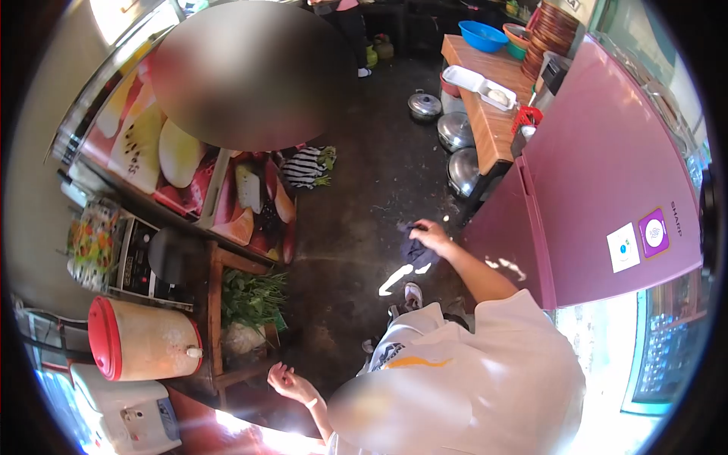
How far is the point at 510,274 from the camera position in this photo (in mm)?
1433

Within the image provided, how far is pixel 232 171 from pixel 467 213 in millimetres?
1276

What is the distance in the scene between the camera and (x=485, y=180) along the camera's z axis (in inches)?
38.81

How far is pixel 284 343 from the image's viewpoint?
1.16 metres

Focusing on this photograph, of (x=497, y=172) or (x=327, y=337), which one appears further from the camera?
(x=327, y=337)

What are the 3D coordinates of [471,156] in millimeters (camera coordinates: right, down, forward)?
(720, -429, 1379)

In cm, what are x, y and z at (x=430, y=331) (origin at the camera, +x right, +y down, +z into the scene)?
(13.8, 22.1, 42.0)

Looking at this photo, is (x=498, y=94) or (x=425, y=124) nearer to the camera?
(x=498, y=94)

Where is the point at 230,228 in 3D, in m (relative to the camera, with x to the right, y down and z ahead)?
(-0.519, 0.028, 0.822)

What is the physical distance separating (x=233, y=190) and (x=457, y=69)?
1.22 meters

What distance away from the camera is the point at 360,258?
58.56 inches

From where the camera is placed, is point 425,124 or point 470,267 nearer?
point 470,267

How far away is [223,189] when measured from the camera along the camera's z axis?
785mm

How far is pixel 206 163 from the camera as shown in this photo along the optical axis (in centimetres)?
67.5

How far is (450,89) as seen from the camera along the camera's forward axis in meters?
1.51

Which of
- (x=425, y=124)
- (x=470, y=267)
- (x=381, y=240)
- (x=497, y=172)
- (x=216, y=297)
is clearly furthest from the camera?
(x=425, y=124)

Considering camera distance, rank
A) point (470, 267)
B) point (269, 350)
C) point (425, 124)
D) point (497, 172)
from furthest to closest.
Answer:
point (425, 124) → point (269, 350) → point (497, 172) → point (470, 267)

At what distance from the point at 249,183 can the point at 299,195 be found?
2.181ft

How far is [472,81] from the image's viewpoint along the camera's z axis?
87.7 centimetres

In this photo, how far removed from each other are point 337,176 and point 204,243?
3.807 feet

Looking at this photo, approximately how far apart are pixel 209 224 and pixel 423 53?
268.1 cm

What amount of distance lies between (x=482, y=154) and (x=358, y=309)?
108.6 centimetres

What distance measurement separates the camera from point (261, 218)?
1086 millimetres
